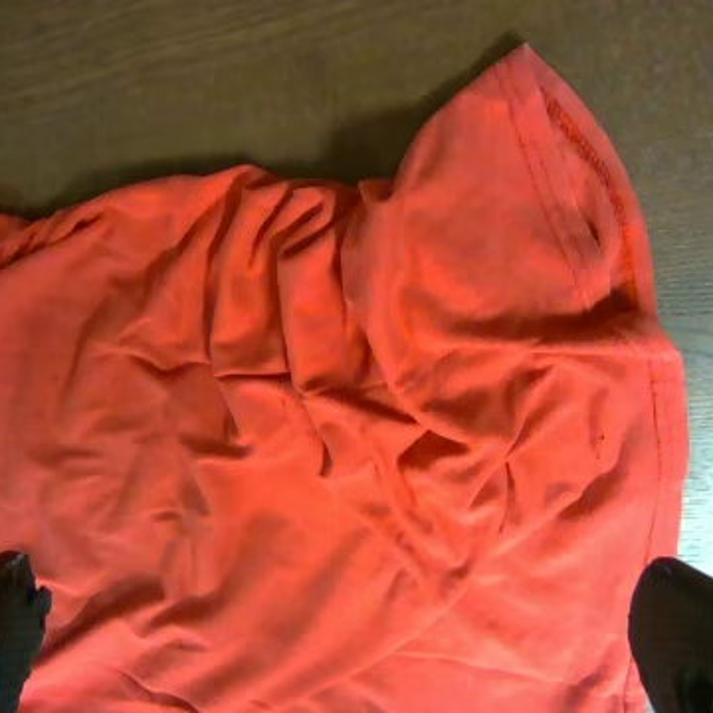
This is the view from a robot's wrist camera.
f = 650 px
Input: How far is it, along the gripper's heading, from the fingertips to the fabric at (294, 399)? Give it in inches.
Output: 8 in.
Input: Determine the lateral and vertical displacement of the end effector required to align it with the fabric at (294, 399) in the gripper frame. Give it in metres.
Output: Left by 0.02 m and down by 0.08 m.
